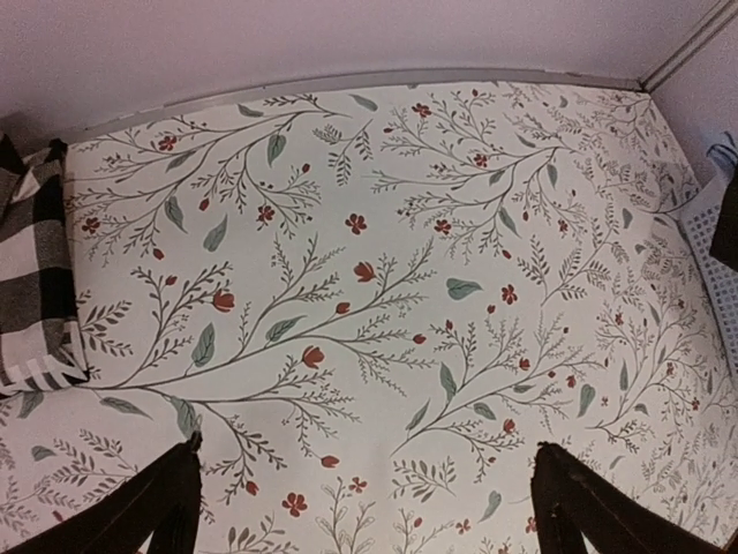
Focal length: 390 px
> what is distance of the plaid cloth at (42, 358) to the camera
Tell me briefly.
19.1 cm or so.
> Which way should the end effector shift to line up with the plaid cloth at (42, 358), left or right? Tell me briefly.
Left.
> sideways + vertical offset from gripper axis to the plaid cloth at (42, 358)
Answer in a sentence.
Move the gripper 21.0 cm to the left and 4.5 cm down.
